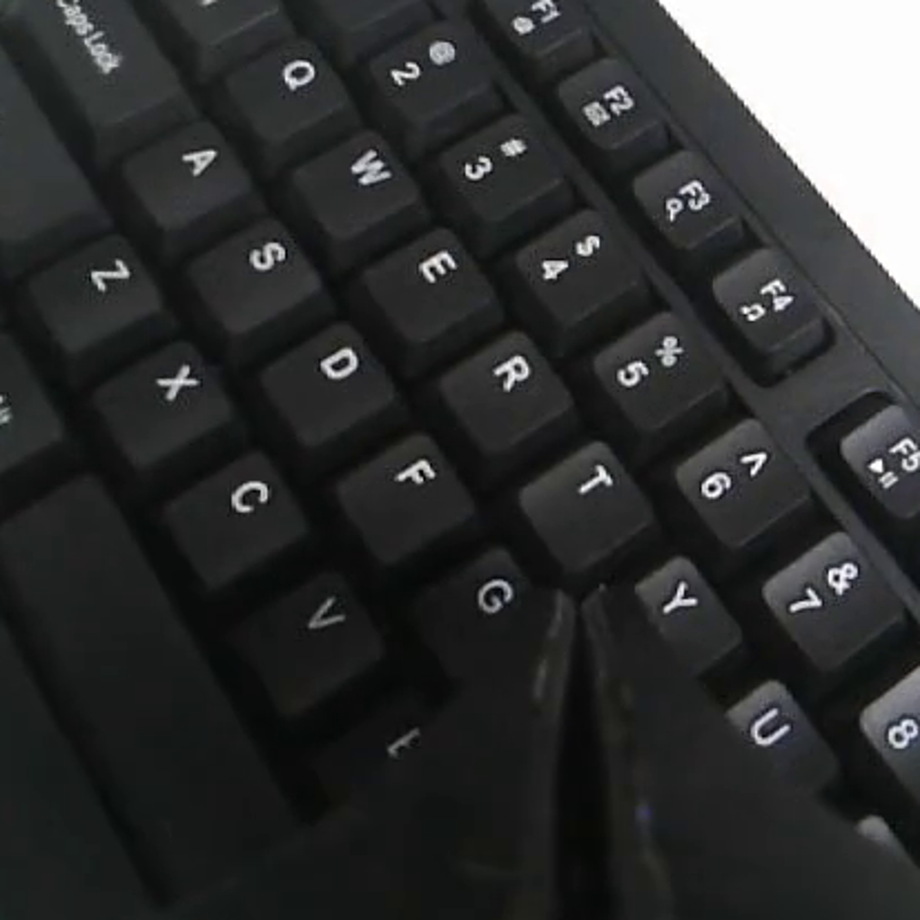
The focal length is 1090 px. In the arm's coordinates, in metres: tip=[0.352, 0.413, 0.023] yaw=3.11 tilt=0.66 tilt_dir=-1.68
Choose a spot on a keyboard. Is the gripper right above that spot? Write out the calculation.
Keyboard: at (333, 290)
Where the gripper would land: (564, 732)
Gap right in the image ~ -0.033 m
Gap up in the image ~ 0.059 m
Image right, in the arm's axes = (cos(yaw), sin(yaw)) = (cos(3.11), sin(3.11)) = (-1.000, 0.032)
Image up, in the arm's axes = (-sin(yaw), cos(yaw)) = (-0.032, -1.000)
Move = gap right * image right + gap up * image up = -0.033 * (-1.000, 0.032) + 0.059 * (-0.032, -1.000) = (0.031, -0.060) m
Target = tip + move = (0.352, 0.413) + (0.031, -0.060) = (0.383, 0.353) m
Distance to move = sqrt(0.031**2 + (-0.060)**2) = 0.068 m
Lined up (within 0.02 m)? 0.068 >= 0.02, so no
